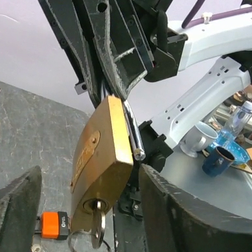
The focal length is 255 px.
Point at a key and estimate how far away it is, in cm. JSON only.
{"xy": [97, 229], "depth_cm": 12.1}
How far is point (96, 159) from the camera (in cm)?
12.1
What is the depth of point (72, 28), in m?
0.196
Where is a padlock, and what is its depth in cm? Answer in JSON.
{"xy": [99, 155], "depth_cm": 12.0}
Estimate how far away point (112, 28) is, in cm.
21.2
